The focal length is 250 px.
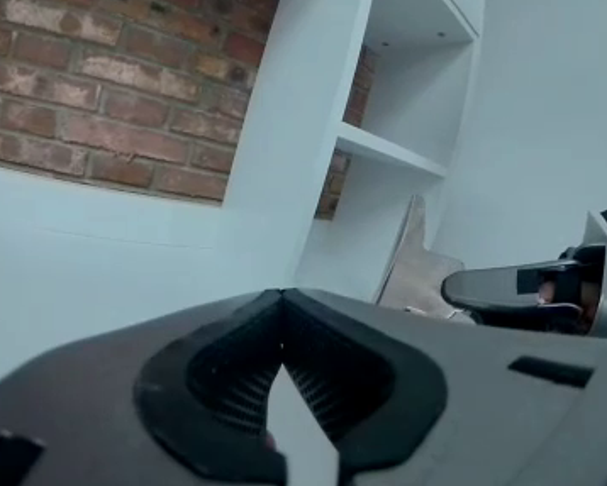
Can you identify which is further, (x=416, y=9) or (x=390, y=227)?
(x=390, y=227)

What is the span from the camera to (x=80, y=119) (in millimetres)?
304

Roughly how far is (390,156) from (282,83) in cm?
17.4

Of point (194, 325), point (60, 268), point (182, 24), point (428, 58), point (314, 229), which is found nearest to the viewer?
point (194, 325)

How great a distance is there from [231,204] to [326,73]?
262 mm

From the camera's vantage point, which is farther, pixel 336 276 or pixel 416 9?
pixel 336 276

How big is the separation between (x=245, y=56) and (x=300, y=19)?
18.8cm

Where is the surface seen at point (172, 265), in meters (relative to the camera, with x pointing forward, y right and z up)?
(0.416, -0.222, -0.046)

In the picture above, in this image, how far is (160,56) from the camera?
12.68 inches

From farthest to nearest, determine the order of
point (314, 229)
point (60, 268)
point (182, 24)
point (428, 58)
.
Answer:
point (314, 229) → point (428, 58) → point (182, 24) → point (60, 268)

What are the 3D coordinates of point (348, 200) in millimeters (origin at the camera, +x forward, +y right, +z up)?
(567, 101, 92)

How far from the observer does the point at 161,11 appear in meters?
0.28

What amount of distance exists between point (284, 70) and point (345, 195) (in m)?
0.33

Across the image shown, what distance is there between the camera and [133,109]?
0.34 meters

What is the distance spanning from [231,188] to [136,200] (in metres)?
0.16

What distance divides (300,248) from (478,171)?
644 millimetres

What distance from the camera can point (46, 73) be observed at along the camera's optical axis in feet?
0.77

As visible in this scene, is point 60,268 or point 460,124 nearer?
point 60,268

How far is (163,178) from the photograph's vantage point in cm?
43.2

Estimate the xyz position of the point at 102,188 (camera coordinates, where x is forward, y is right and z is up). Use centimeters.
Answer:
(34.2, -32.8, 7.1)

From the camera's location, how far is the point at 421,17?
293 millimetres

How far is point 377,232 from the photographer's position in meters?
0.51

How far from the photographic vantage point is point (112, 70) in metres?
0.29
